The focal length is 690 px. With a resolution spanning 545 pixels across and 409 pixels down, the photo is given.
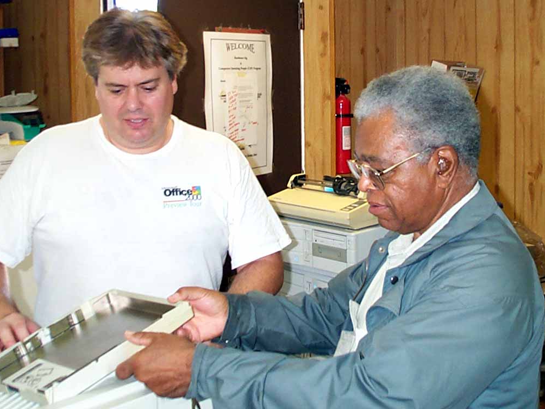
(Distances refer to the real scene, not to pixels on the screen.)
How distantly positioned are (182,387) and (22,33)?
2524 millimetres

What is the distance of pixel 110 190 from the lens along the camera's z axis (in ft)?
5.73

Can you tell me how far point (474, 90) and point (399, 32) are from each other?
0.79 metres

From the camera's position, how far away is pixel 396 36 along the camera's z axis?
14.9 ft

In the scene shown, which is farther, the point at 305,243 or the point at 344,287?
the point at 305,243

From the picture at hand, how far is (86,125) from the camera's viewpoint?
1845 mm

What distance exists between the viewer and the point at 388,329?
1209 millimetres

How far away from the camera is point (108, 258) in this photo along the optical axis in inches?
67.8

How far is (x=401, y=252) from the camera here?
153cm

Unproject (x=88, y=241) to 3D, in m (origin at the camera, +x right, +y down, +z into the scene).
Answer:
(-0.46, 0.09, 1.72)

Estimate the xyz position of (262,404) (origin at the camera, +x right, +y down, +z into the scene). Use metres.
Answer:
(-0.02, 0.36, 1.24)

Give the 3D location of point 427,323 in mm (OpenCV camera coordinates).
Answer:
(265, 202, 1181)

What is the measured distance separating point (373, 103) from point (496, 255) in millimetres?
377

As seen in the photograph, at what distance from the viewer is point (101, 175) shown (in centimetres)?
175

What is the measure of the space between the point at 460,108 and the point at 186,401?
0.75m

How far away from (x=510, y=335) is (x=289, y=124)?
2.03 meters

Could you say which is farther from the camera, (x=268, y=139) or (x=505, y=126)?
(x=505, y=126)

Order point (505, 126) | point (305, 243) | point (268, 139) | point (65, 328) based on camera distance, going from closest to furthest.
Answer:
point (65, 328), point (305, 243), point (268, 139), point (505, 126)

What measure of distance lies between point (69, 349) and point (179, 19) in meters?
1.72

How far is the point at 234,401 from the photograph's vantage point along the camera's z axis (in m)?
1.24

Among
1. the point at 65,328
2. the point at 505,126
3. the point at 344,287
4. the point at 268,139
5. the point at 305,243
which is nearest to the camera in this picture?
the point at 65,328

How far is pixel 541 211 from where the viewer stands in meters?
3.95
